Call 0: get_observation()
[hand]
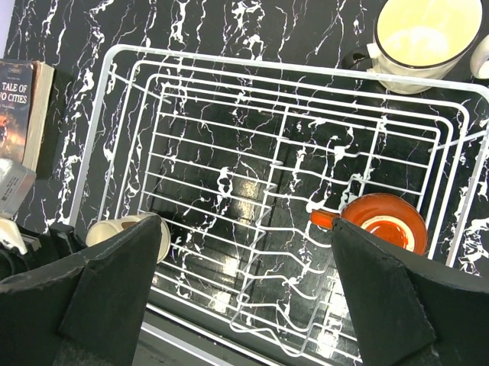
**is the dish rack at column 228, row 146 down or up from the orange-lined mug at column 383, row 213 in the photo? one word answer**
Up

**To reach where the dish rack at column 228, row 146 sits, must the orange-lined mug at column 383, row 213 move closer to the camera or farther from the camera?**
Farther

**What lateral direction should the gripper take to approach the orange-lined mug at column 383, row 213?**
Right

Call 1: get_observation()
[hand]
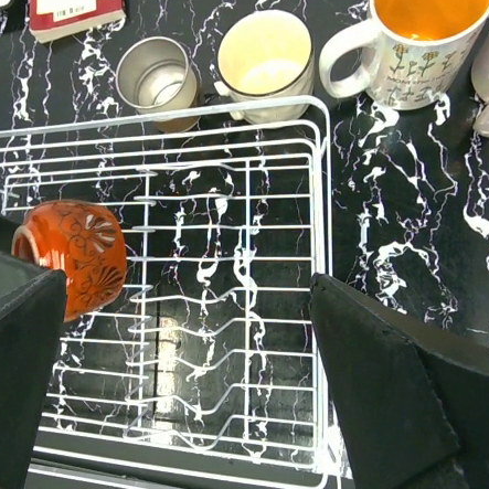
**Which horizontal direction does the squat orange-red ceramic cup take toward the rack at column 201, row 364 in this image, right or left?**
Right

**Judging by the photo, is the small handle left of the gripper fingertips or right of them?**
Right

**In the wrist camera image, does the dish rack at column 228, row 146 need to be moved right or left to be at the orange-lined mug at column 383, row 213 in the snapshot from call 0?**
Right

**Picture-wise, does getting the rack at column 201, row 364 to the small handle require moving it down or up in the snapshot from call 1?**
Up

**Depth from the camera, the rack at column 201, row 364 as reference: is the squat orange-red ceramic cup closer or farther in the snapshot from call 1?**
Closer

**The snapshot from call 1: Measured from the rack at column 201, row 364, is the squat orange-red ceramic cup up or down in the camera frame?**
Up

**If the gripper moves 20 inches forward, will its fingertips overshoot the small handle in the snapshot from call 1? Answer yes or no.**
Yes

